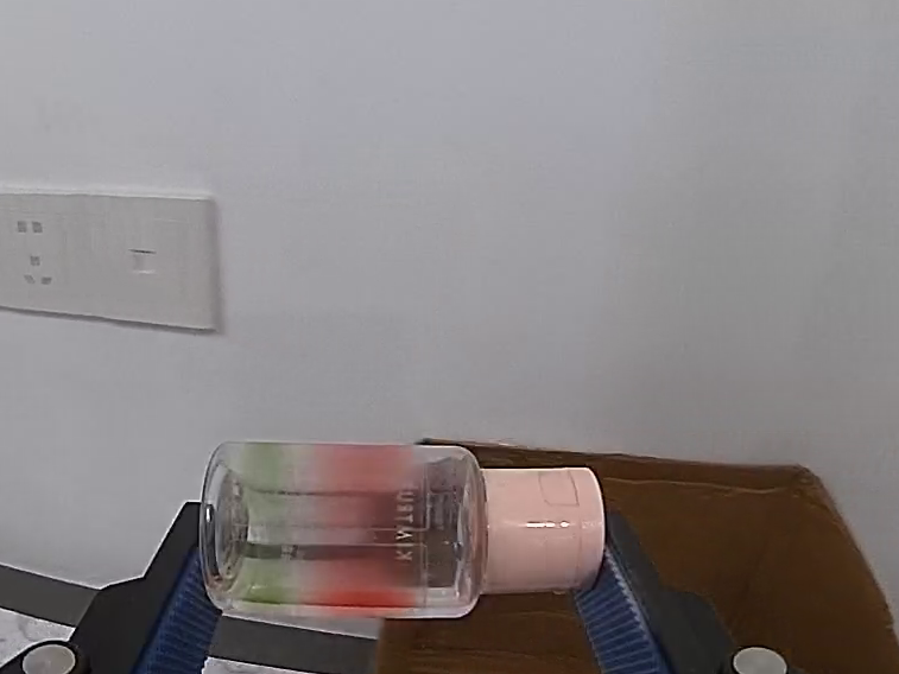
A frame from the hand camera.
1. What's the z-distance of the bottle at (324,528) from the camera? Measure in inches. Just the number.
4.1
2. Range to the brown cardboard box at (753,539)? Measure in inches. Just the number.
18.3
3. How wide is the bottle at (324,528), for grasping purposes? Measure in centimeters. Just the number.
2.6
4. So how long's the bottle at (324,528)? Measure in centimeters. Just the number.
6.0
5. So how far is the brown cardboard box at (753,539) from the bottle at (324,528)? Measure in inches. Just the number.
18.2
